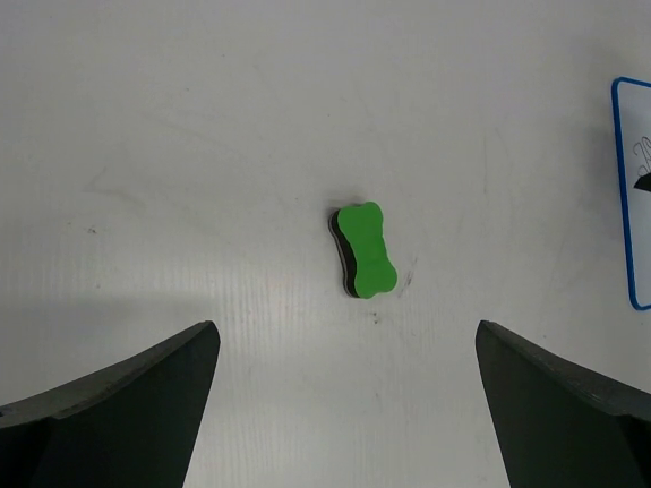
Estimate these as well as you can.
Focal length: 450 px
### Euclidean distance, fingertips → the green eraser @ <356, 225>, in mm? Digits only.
192

